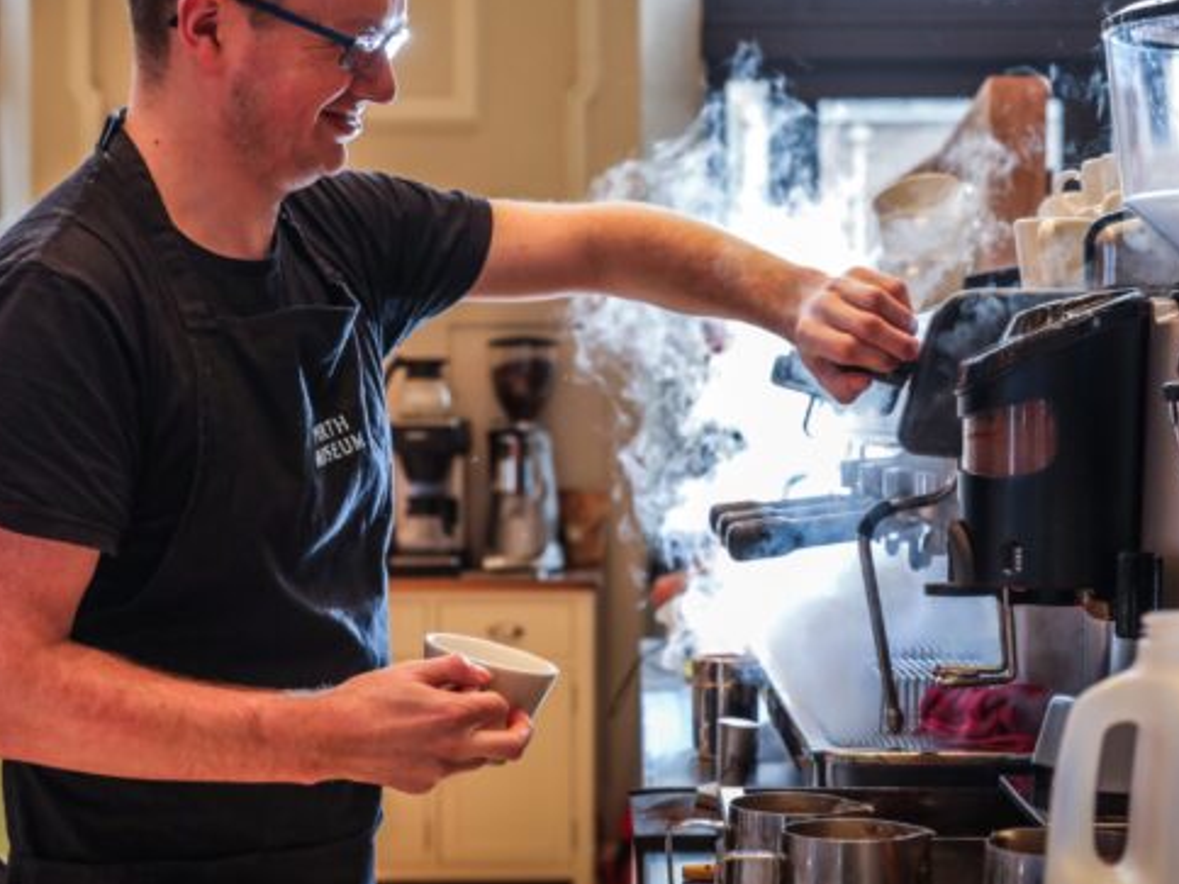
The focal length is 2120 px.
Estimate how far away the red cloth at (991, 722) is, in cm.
217.2
